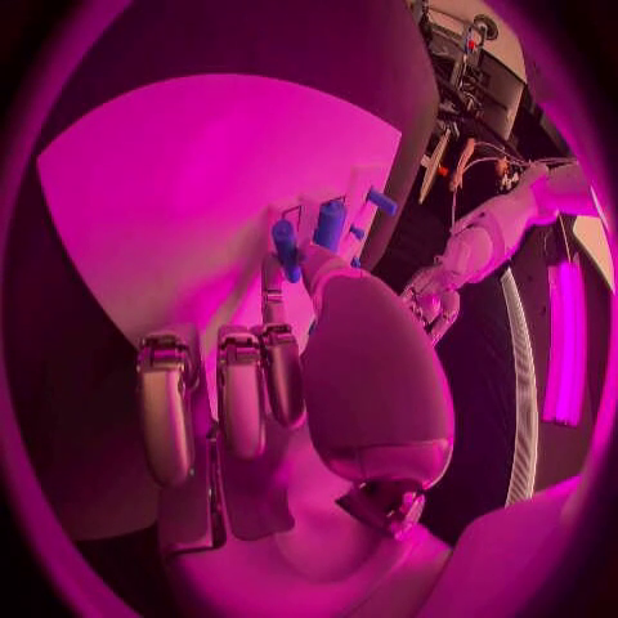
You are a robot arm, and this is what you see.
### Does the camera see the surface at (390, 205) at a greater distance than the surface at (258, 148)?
yes

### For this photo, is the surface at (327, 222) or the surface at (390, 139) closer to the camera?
the surface at (327, 222)

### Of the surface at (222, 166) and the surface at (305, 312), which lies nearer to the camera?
the surface at (222, 166)

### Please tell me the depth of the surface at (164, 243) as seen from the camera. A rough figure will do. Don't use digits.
sixty-eight millimetres

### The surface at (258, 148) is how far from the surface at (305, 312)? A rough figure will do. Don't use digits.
two hundred fifteen millimetres

